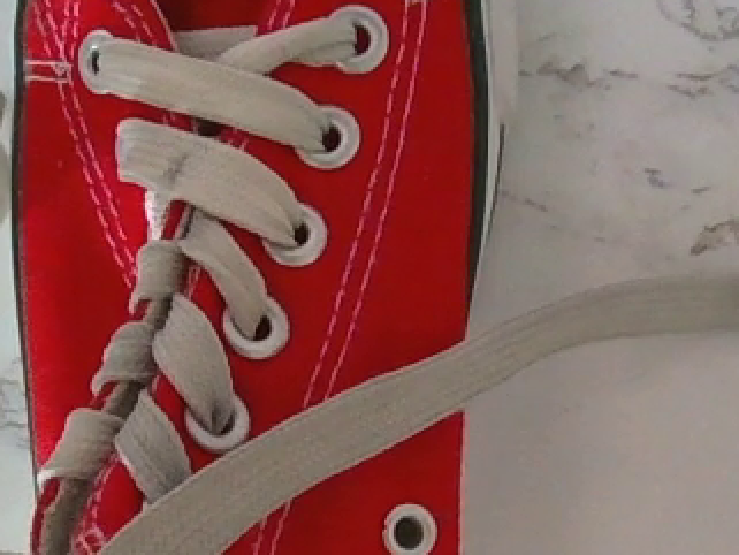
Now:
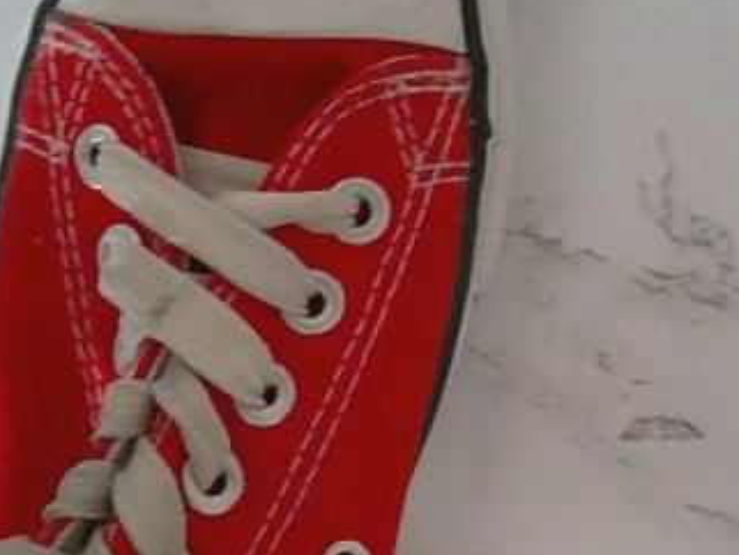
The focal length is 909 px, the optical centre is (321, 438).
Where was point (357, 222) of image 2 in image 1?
[358, 50]
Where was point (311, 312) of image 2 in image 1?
[328, 146]
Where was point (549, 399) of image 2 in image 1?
[606, 230]
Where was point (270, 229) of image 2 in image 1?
[271, 71]
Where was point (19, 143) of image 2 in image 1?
[28, 78]
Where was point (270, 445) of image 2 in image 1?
[309, 284]
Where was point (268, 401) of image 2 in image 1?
[299, 241]
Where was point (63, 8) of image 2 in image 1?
out of view
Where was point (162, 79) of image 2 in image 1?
out of view
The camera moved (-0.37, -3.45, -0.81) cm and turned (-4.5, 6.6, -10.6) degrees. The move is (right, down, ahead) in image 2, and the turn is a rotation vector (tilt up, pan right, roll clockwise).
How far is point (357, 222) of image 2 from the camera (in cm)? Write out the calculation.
Match in image 1: (358, 50)
Lens distortion: small
Corrected for the turn = (358, 50) rotated by (4.5, -6.6, 10.6) degrees = (333, -32)
Shift in y = -32 - 222 = -254 px
Pixels from centre = -32 - 438 = -470 px
Depth = (focal length * move down - pixels from centre * move ahead) / shift = (909 * (-3.45) - (-470) * (-0.81)) / (-254) = (-3136.05 - 380.7) / (-254) = -3516.75 / (-254) = 13.8 cm
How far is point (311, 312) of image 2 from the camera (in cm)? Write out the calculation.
Match in image 1: (328, 146)
Lens distortion: small
Corrected for the turn = (328, 146) rotated by (4.5, -6.6, 10.6) degrees = (284, 61)
Shift in y = 61 - 312 = -251 px
Pixels from centre = 61 - 438 = -377 px
Depth = (focal length * move down - pixels from centre * move ahead) / shift = (909 * (-3.45) - (-377) * (-0.81)) / (-251) = (-3136.05 - 305.37) / (-251) = -3441.42 / (-251) = 13.7 cm
